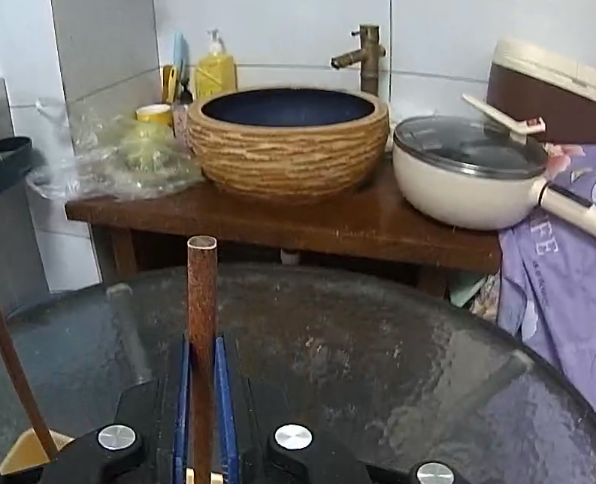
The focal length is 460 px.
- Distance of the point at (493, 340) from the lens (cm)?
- It's about 52.2 centimetres away.
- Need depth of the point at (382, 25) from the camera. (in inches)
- That's 38.8 inches.
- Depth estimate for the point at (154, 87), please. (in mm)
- Maybe 1115 millimetres.
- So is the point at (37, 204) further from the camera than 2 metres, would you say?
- no
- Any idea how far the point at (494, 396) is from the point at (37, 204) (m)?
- They're about 0.957 metres apart.
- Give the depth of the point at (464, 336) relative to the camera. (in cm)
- Depth: 52.9 centimetres.
